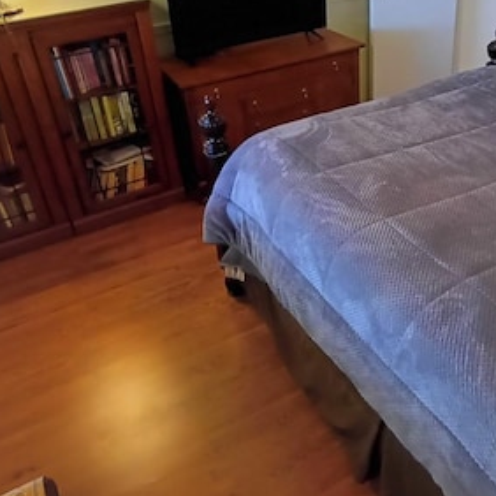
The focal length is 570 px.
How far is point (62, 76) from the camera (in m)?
2.494
